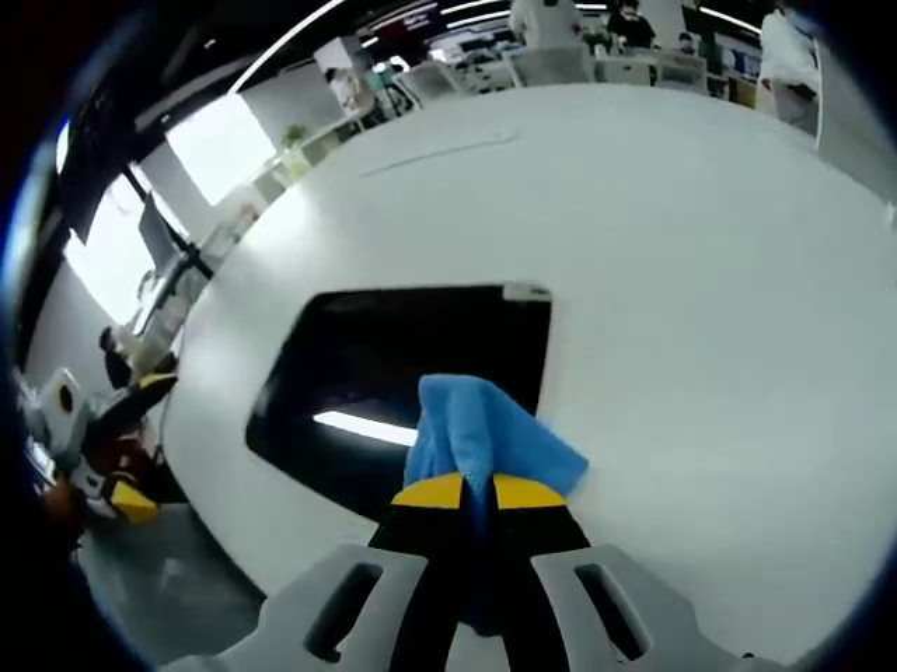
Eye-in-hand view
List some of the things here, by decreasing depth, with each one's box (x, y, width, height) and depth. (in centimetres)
1. green potted plant: [282, 123, 26, 59], 277.5 cm
2. computer monitor: [245, 283, 307, 238], 17.7 cm

